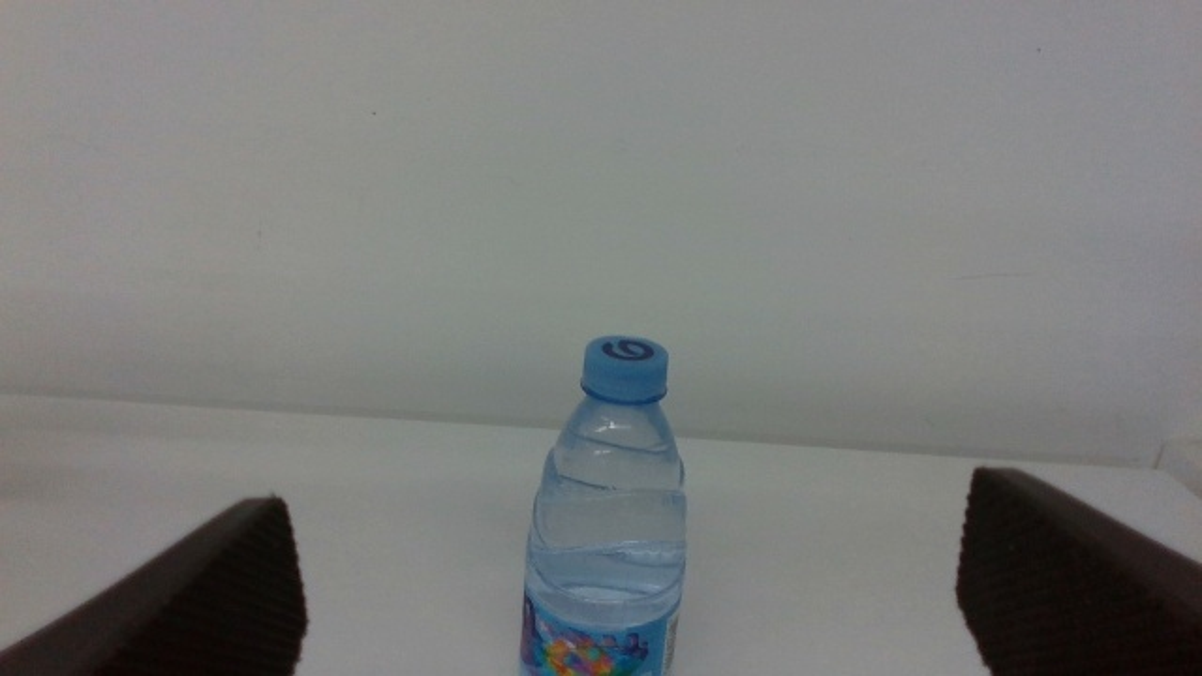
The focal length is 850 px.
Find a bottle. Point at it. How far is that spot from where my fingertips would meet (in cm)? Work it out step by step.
Where the fingertips would meet: at (640, 570), depth ≈ 11.9 cm
Bottle: at (607, 522), depth ≈ 34.7 cm
Ahead = object depth − fingertip depth = 34.7 − 11.9 = 22.8 cm
Right of the fingertips ≈ 0.1 cm
Down from the fingertips ≈ 4.2 cm
Distance = √(ahead² + right² + down²) = √(22.8² + 0.1² + 4.2²) = 23.2 cm
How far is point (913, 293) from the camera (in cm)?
63.9
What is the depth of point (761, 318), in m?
0.645
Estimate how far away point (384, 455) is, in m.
0.571
